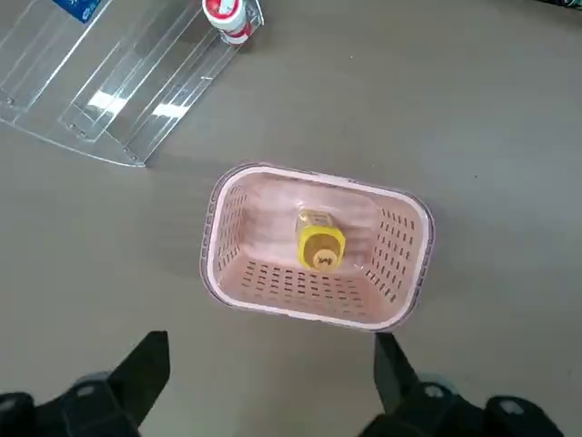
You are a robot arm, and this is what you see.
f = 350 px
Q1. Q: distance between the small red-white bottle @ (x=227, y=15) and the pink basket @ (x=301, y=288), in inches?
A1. approximately 15.5 inches

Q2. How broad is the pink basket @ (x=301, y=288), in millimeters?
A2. approximately 191 millimeters

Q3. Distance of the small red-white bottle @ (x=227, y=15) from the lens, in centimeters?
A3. approximately 46.6 centimeters

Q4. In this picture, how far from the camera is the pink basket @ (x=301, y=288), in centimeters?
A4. approximately 53.4 centimeters

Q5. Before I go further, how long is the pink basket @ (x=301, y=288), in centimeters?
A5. approximately 30.3 centimeters

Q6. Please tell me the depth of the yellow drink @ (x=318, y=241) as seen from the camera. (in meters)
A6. approximately 0.448 meters

